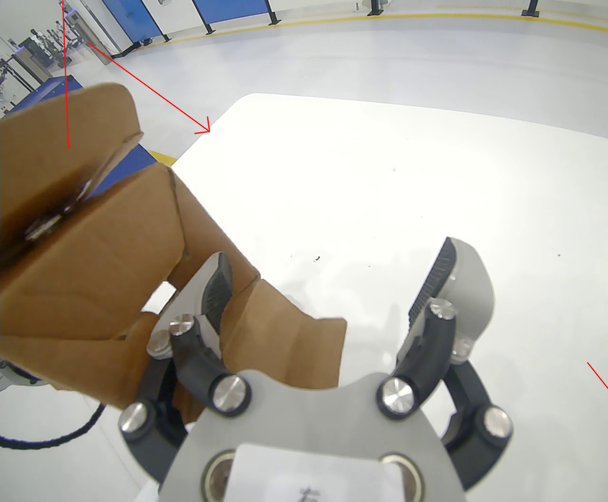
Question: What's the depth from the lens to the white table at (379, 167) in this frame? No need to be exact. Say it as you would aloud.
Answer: Forty-one centimetres.

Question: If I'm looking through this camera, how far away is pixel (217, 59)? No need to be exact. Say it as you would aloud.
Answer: Two hundred eighty-nine centimetres.

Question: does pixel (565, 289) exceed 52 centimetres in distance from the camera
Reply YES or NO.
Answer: NO.

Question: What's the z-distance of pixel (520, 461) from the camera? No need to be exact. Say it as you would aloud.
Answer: Nineteen centimetres.

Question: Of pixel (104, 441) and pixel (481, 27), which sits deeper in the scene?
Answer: Pixel (481, 27).

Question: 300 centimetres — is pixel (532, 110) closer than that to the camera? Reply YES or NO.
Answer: YES.

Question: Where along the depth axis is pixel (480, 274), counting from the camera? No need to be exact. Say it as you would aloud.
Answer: Eight centimetres.

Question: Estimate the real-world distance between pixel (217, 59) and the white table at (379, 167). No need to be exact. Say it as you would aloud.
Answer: Three hundred sixty-two centimetres.

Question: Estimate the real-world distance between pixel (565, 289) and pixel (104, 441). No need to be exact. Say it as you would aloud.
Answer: Sixty-two centimetres.

